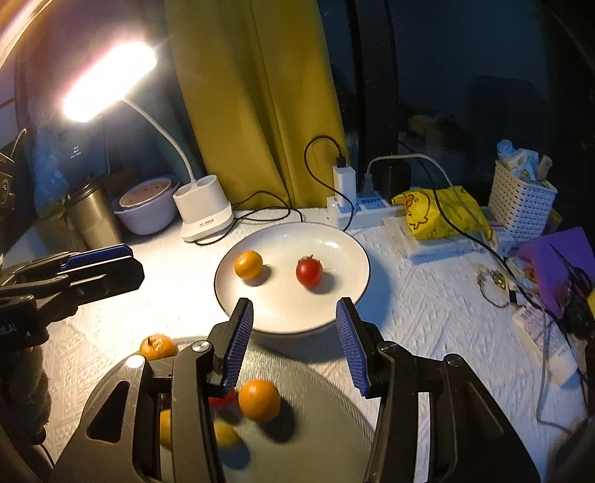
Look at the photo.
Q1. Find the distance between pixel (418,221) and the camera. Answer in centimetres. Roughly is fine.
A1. Around 27 centimetres.

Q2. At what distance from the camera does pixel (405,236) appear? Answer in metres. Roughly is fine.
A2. Around 0.29 metres.

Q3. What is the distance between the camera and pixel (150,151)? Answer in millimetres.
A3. Around 420 millimetres.

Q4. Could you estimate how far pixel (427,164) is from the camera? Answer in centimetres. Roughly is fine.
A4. Around 39 centimetres.

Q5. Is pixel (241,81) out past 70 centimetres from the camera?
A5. No.

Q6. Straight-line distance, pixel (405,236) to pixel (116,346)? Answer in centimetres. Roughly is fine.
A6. Around 41 centimetres.

